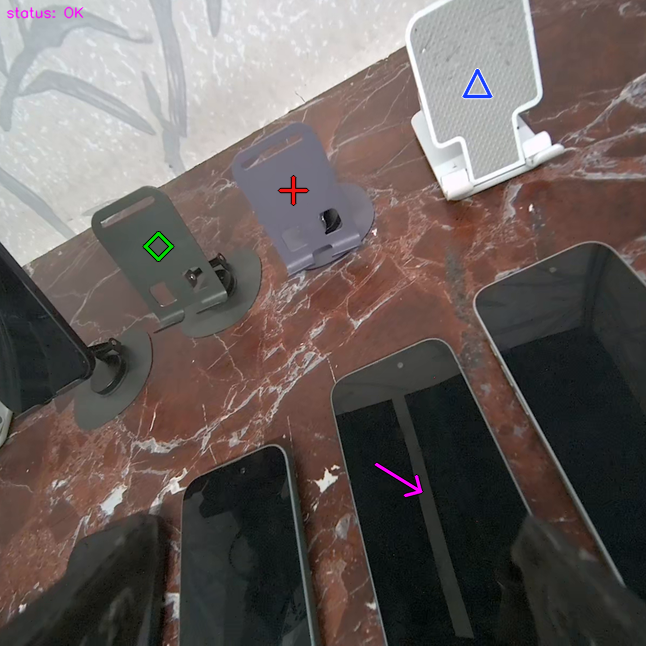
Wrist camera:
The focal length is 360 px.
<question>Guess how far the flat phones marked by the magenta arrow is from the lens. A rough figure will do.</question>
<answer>0.17 m or so.</answer>
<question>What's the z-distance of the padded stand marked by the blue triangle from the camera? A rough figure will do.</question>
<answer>Maybe 0.21 m.</answer>
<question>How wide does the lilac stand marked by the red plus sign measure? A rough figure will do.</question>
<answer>Just about 0.06 m.</answer>
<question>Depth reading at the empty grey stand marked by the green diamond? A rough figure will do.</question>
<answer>0.24 m.</answer>
